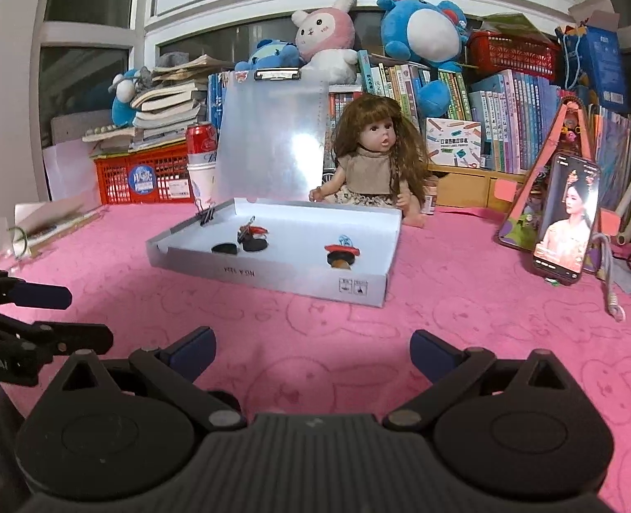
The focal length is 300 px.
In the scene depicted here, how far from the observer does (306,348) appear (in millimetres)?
237

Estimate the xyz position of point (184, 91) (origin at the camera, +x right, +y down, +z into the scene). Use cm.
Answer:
(-29.3, -36.9, 57.2)

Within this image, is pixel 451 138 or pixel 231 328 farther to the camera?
pixel 451 138

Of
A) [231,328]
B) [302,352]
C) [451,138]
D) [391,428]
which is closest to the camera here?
[391,428]

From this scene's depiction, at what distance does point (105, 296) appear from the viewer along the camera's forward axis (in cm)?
29.9

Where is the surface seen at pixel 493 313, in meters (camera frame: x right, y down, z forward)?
(0.176, 0.057, 0.266)

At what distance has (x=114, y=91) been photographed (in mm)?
622

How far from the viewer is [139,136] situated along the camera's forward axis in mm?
631

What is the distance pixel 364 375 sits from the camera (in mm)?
210

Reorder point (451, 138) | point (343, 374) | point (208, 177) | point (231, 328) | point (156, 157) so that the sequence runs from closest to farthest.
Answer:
point (343, 374) → point (231, 328) → point (451, 138) → point (208, 177) → point (156, 157)

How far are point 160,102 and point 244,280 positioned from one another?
0.550 m

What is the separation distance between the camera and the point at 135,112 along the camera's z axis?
2.171ft

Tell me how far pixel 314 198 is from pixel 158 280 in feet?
1.035

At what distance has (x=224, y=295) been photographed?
1.004 feet

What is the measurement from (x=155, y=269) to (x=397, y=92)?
0.580 metres

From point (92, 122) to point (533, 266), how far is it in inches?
42.31

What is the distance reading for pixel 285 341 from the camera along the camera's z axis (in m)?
0.245

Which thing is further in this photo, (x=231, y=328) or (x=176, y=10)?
(x=176, y=10)

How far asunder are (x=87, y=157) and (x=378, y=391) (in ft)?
3.000

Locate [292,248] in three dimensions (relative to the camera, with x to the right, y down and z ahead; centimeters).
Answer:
(-3.1, -1.1, 41.1)

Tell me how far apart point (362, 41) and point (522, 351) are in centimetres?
77.4

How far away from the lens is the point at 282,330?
0.257 meters

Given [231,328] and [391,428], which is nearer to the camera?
[391,428]
